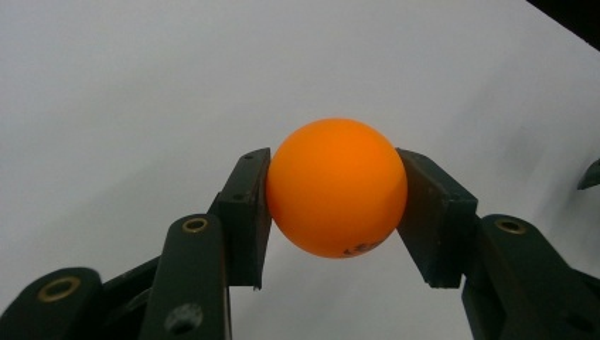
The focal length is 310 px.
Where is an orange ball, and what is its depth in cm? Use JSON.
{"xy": [336, 176], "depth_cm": 7.9}
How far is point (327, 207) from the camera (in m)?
0.079
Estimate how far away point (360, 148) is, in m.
0.084
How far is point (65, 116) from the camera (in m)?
0.176
